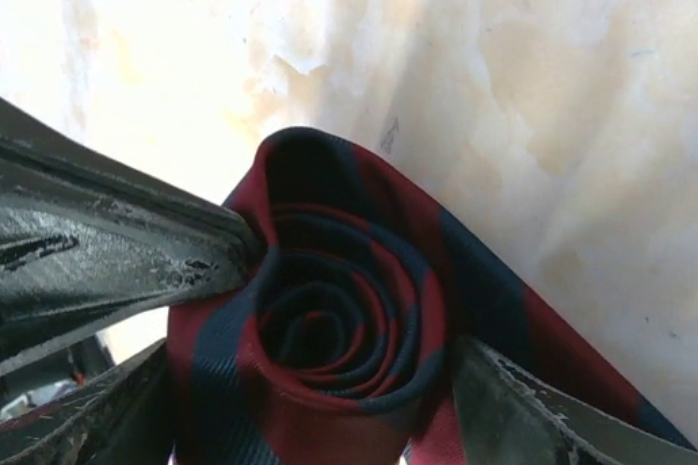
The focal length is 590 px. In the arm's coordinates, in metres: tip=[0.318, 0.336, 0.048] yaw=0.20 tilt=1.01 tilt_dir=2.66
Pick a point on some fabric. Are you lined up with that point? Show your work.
Fabric: pixel (315, 393)
Spot straight below the gripper: (407, 320)
Gap right in the picture: about 0.029 m, ignoring height (the point only appears left of the landing spot because of the viewpoint)
Gap up in the picture: about 0.009 m, ignoring height (the point only appears below the landing spot because of the viewpoint)
Picture right, in the arm's axes = (cos(yaw), sin(yaw)) = (cos(0.20), sin(0.20)) = (0.980, 0.199)
Picture up, in the arm's axes = (-sin(yaw), cos(yaw)) = (-0.199, 0.980)
Move = gap right * picture right + gap up * picture up = 0.029 * (0.980, 0.199) + 0.009 * (-0.199, 0.980) = (0.027, 0.015) m
New position = tip + move = (0.318, 0.336) + (0.027, 0.015) = (0.345, 0.351) m
Length of the move = sqrt(0.027^2 + 0.015^2) = 0.031 m
Lined up (within 0.02 m)? 0.031 >= 0.02, so no
